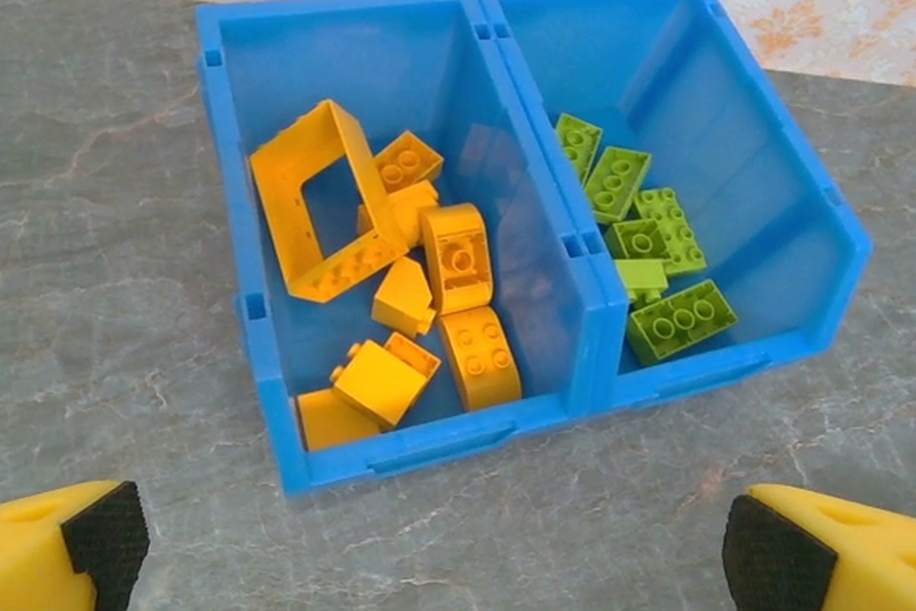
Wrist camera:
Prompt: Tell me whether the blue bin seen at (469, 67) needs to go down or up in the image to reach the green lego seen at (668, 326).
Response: down

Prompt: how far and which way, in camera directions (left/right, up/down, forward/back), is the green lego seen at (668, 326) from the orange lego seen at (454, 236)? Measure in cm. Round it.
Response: right: 13, down: 5, forward: 2

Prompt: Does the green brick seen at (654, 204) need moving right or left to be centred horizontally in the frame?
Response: left

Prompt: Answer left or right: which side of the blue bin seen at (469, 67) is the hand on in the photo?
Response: left

